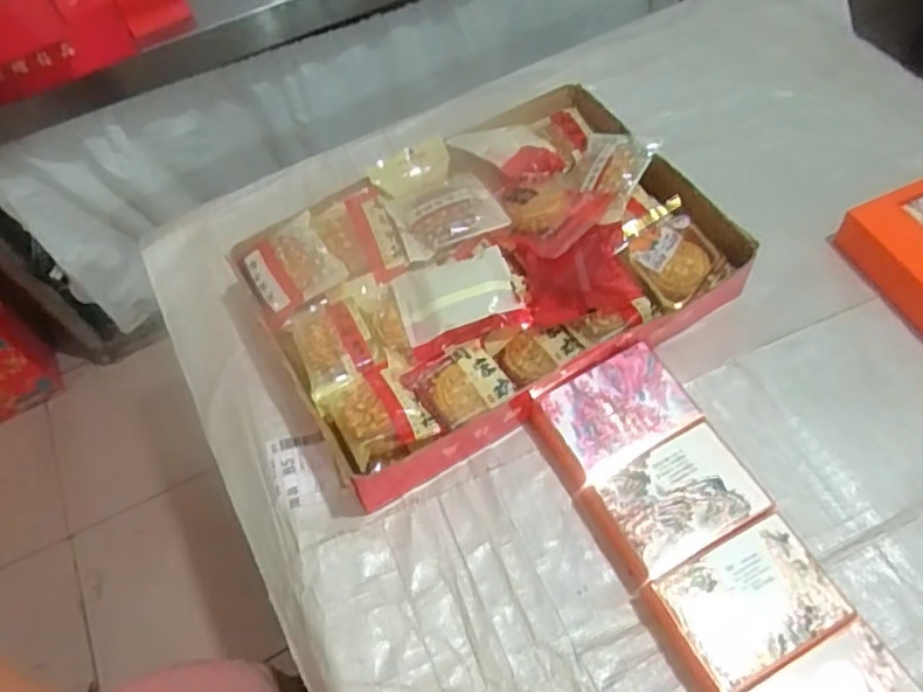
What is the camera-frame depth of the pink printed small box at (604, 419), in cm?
68.6
